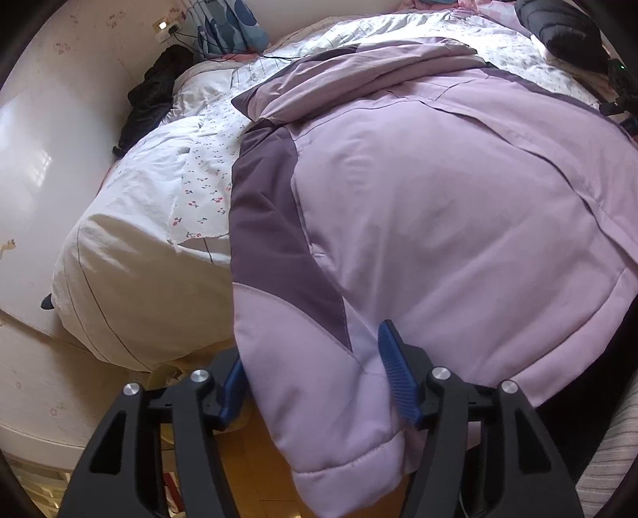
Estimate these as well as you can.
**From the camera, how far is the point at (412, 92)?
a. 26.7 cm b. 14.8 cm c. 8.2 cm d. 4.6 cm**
a.

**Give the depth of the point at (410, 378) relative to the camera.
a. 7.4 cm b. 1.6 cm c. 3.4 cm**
a.

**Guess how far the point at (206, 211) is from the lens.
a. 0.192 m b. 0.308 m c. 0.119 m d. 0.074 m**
b.

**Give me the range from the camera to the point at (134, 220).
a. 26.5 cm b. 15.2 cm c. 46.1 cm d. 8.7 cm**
a.

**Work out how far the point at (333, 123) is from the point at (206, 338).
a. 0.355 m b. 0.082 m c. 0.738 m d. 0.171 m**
a.

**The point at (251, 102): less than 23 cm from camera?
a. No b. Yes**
a.

